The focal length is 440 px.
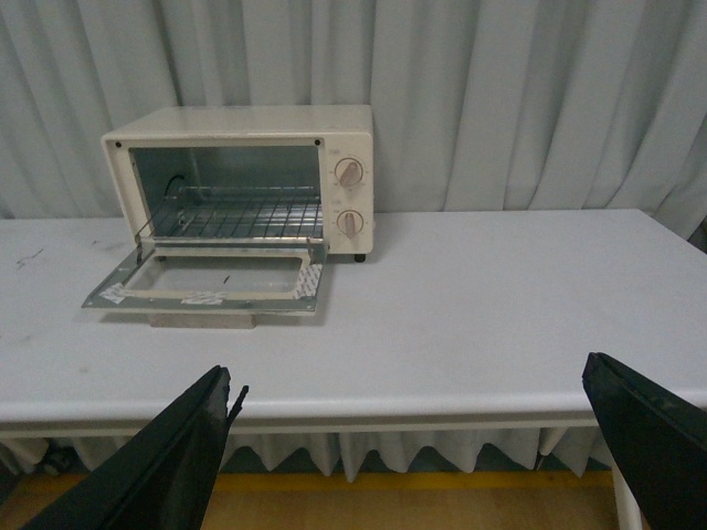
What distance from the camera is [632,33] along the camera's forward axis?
0.65 meters

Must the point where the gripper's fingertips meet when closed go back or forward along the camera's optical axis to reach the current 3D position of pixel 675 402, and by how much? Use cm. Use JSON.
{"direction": "back", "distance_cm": 2.2}

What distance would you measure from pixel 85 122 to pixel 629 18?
860mm

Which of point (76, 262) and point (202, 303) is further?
point (76, 262)

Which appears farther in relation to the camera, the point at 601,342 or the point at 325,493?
the point at 325,493

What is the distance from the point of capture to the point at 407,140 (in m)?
0.73

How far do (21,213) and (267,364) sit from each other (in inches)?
26.48

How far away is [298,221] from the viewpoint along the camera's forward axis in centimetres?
70.7

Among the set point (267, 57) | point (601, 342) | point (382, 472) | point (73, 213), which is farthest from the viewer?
point (382, 472)

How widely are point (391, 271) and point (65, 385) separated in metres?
0.43

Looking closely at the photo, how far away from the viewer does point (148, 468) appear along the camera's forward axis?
6.9cm

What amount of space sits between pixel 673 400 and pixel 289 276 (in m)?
0.57

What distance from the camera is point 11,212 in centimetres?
82.8

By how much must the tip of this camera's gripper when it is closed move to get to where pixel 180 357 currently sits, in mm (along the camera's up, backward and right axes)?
(-76, -394, -203)

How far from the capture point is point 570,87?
695 mm

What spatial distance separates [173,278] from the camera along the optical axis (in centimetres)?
62.5

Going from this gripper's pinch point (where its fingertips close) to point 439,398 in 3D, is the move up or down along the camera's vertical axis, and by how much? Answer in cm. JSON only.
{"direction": "down", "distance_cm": 10.6}

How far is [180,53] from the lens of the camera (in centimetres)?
68.3

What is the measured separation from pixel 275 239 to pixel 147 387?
255 mm

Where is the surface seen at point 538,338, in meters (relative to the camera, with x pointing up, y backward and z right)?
(-0.081, -0.521, 0.219)

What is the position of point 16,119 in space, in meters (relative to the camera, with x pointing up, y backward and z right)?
(0.252, -0.729, -0.566)

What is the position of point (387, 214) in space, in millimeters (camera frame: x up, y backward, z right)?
(102, -811, 61)

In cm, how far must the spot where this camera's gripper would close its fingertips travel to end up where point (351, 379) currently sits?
38.0

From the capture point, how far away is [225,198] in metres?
0.76

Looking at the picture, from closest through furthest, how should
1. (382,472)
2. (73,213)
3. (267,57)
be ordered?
(267,57), (73,213), (382,472)

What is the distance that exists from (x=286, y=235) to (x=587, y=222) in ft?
1.83

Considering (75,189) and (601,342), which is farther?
(75,189)
